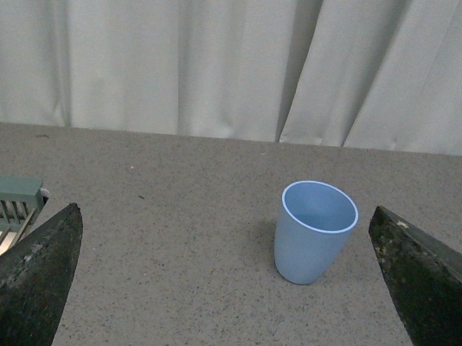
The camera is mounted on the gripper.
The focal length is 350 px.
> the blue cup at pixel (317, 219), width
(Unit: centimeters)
About 7.0 centimeters, judging by the image.
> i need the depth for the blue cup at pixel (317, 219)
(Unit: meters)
0.415 meters, roughly.
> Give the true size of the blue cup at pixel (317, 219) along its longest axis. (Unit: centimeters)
11.8 centimeters or so.
